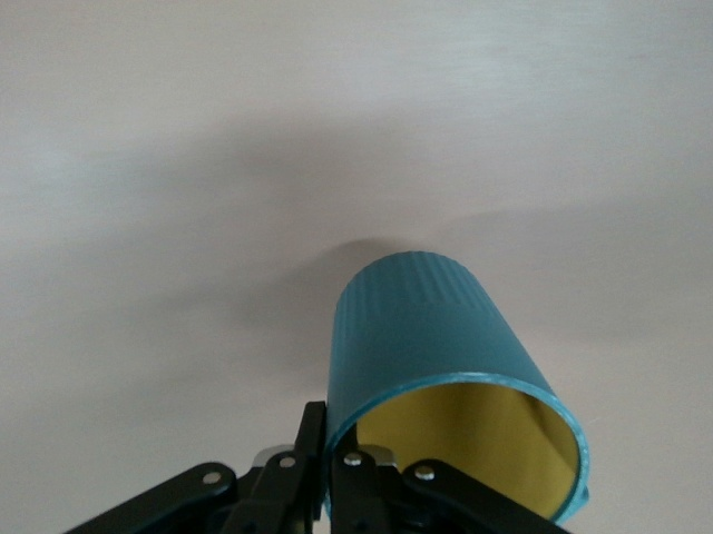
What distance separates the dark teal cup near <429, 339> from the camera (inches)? About 5.5in.
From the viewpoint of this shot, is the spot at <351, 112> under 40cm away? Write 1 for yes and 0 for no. 1
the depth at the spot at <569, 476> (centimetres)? 14.2cm or so.
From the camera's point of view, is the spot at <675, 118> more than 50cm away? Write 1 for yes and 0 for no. 0
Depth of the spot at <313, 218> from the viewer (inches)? Roughly 9.5in from the viewpoint.
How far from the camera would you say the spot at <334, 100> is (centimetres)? About 21.9cm.
